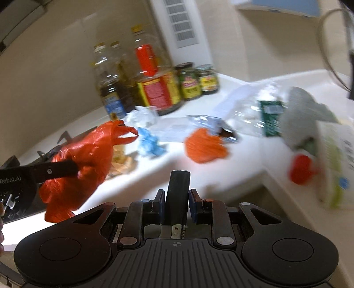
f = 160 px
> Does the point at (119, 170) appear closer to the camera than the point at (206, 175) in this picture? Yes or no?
no
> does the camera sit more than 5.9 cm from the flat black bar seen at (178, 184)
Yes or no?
yes
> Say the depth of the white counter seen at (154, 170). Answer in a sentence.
Relative to the camera, the white counter seen at (154, 170) sits at a depth of 31.1 cm.
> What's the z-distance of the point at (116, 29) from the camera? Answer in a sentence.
The distance between the lens and the point at (116, 29) is 51.5 cm.
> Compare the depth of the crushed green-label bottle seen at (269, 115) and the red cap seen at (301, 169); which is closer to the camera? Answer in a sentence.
Of the red cap seen at (301, 169) and the crushed green-label bottle seen at (269, 115), the one nearer the lens is the red cap.
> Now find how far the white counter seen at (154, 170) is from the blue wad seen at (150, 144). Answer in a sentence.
Measured in 3D, the distance from the blue wad seen at (150, 144) to the white counter seen at (154, 170) is 5.2 cm.
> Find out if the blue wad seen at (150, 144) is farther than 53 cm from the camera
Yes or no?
no
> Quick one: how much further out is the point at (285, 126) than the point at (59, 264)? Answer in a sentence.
Relative to the point at (59, 264), the point at (285, 126) is further back by 21.7 cm.
